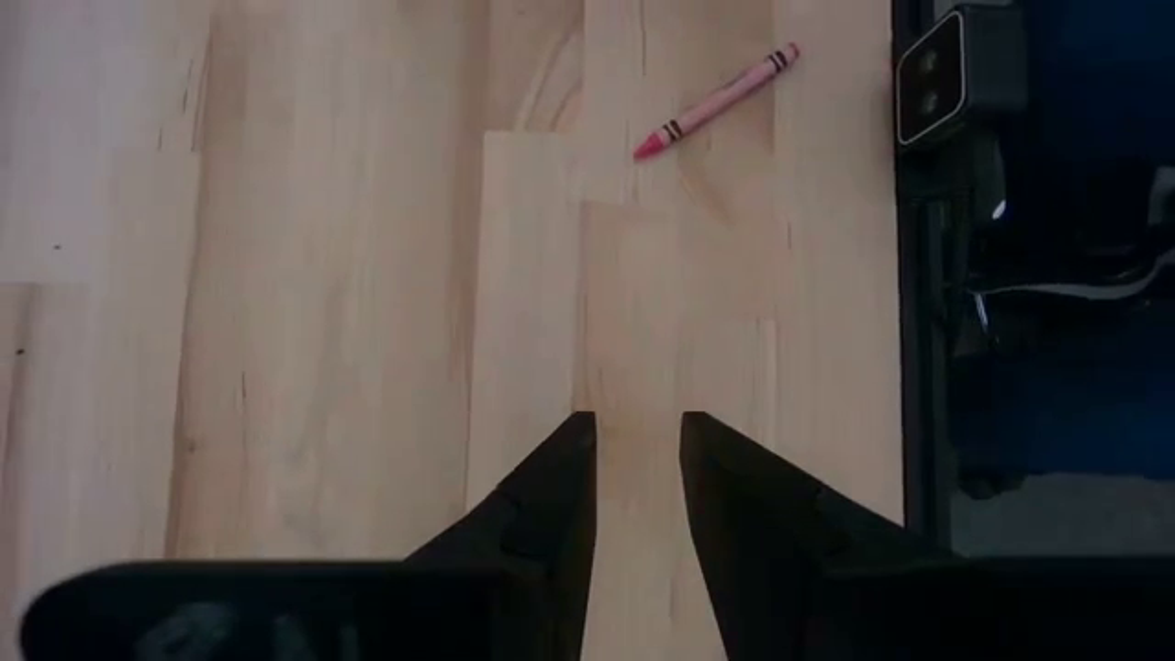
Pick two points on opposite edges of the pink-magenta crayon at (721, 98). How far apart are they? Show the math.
Real size ~ 9.5 cm
Edges: (634, 157), (798, 48)
Size in the image = sqrt((798 - 634)**2 + (157 - 48)**2) = 197 px
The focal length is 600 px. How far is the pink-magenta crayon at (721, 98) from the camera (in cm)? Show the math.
Depth = focal length * real size / size in the image = 600 * 9.5 / 197 = 28.9 cm
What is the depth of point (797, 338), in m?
0.275
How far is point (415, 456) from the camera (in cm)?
27.2
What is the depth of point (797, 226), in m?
0.280
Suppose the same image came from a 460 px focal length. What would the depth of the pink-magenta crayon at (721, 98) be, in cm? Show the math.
Depth = focal length * real size / size in the image = 460 * 9.5 / 197 = 22.2 cm
